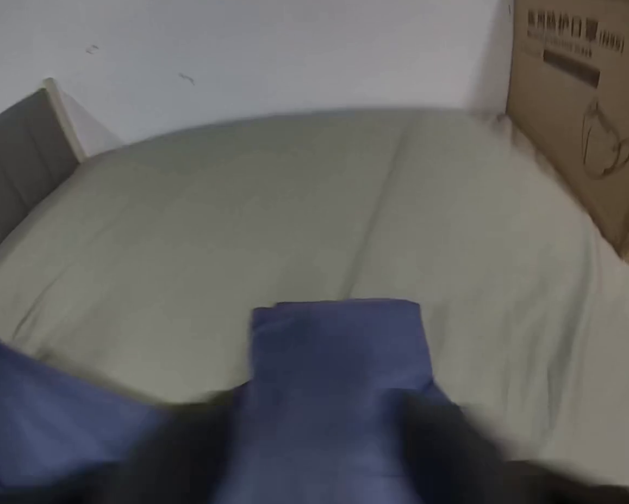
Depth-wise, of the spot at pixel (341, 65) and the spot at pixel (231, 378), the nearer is the spot at pixel (231, 378).
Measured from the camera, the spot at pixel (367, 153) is 22.2 inches away.
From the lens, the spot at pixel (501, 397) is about 8.5 inches away.
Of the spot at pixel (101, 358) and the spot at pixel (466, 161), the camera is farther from the spot at pixel (466, 161).
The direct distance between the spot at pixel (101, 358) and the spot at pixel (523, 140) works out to 34.4 inches.
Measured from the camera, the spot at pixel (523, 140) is 22.7 inches away.
